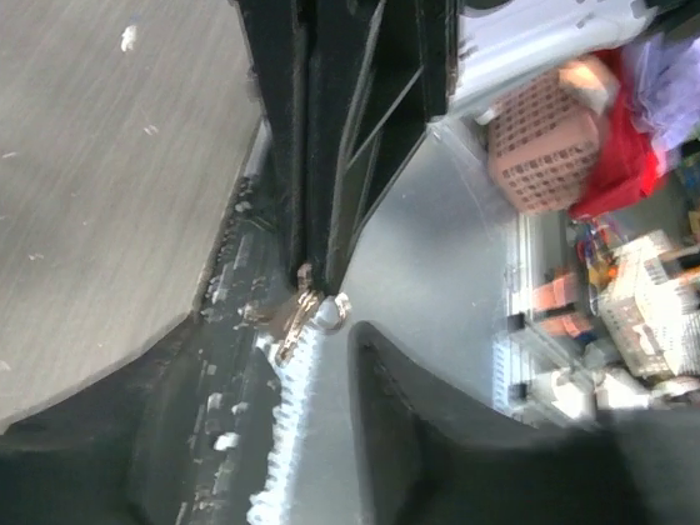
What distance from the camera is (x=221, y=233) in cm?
48.6

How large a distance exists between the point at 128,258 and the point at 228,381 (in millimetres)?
132

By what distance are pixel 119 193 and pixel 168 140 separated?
3.07 inches

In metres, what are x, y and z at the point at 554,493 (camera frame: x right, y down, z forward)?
(0.017, 0.020, 0.048)

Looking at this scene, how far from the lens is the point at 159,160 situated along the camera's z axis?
1.498ft

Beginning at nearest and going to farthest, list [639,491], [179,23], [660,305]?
[639,491]
[179,23]
[660,305]

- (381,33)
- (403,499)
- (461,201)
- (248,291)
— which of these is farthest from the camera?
(461,201)

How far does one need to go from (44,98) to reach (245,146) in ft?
0.656

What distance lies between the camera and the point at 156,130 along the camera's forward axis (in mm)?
463

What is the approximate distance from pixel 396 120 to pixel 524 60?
30.1cm

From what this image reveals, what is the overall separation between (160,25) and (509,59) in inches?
12.57

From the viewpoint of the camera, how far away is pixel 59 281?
0.361 meters

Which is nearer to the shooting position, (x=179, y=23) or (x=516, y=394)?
(x=179, y=23)

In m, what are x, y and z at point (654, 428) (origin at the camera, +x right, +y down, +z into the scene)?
(0.019, 0.011, 0.037)

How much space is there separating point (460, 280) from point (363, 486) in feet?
1.183

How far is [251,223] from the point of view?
0.517 meters

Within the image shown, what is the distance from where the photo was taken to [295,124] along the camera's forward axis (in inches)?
5.88

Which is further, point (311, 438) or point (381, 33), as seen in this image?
point (311, 438)

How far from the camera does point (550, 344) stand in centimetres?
90.9

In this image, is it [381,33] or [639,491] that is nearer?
[639,491]

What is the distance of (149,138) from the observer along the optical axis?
17.88 inches

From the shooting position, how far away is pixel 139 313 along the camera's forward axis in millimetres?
402

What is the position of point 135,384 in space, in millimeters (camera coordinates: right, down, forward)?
(-37, 21, 89)
